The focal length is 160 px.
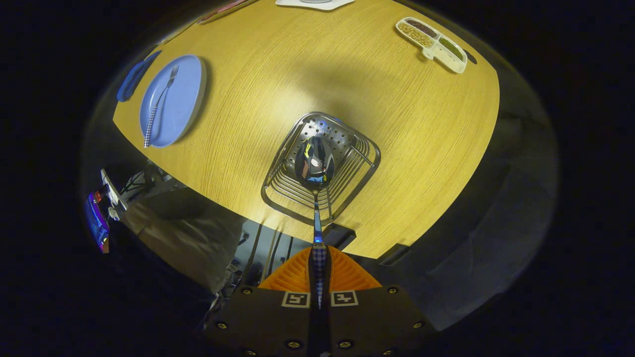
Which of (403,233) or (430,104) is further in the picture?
(403,233)

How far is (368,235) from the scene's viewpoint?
0.282 metres

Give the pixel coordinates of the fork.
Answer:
[151,122]

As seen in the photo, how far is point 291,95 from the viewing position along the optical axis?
17.5 cm

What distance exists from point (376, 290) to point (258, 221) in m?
0.250

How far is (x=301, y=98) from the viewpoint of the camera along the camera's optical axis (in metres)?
0.178

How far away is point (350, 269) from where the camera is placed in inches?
3.89

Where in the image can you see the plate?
(191, 99)

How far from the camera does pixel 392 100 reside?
177 mm

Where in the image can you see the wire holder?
[278, 196]

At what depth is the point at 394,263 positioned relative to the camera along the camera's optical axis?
0.306 meters

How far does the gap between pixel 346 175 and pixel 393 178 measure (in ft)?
0.243

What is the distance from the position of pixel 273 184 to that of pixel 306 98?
14.5 centimetres

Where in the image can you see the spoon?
[314, 163]

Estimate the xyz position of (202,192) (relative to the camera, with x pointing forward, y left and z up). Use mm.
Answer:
(242, 219, -15)

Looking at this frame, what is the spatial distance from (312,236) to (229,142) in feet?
0.752

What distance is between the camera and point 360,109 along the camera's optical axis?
0.185m

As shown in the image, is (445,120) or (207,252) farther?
(207,252)

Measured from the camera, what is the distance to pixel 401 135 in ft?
0.655

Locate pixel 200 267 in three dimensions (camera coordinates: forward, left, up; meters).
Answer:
(0.248, 0.280, -0.220)
